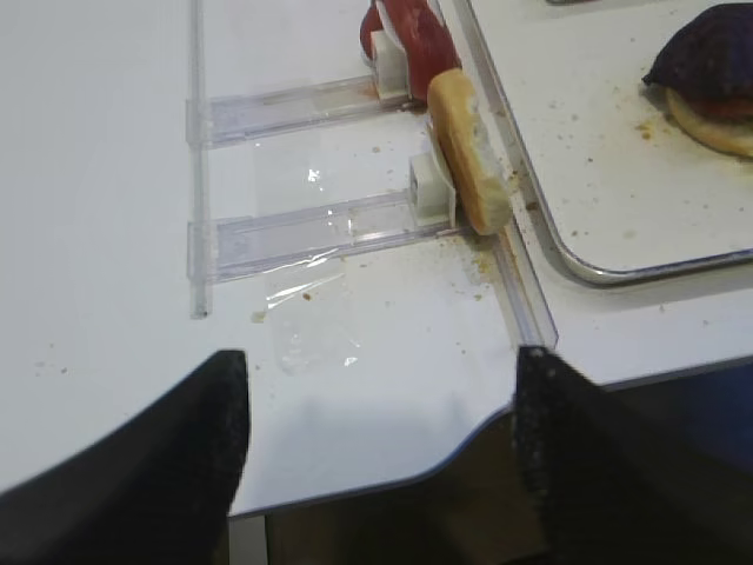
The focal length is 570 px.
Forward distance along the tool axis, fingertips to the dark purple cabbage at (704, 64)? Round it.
24 cm forward.
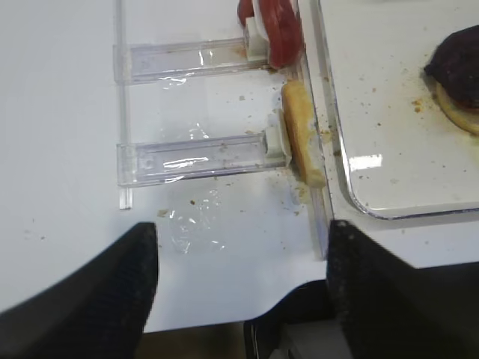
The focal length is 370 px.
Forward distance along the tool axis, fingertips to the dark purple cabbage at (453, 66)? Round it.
22 cm forward.
